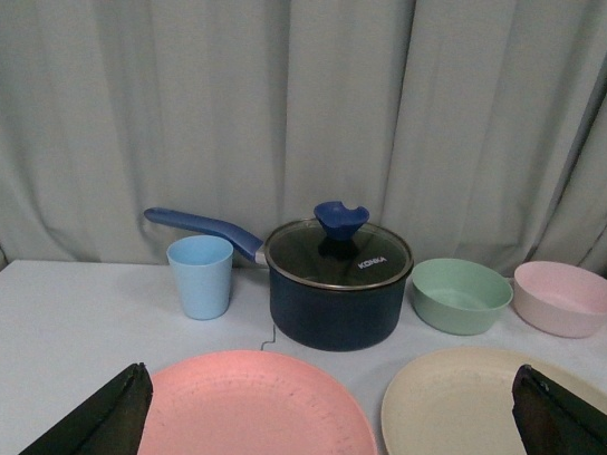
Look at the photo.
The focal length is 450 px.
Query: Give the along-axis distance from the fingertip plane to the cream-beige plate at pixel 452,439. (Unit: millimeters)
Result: 189
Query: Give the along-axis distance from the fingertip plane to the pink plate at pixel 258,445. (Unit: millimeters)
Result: 187
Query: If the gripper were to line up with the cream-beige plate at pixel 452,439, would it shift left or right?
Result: right
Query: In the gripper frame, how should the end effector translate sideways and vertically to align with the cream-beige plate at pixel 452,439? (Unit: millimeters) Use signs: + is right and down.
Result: (143, 255)
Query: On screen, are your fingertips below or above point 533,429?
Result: above
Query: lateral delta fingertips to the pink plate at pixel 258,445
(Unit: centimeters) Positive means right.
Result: -3.0
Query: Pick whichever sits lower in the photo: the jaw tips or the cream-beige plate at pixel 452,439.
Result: the cream-beige plate at pixel 452,439
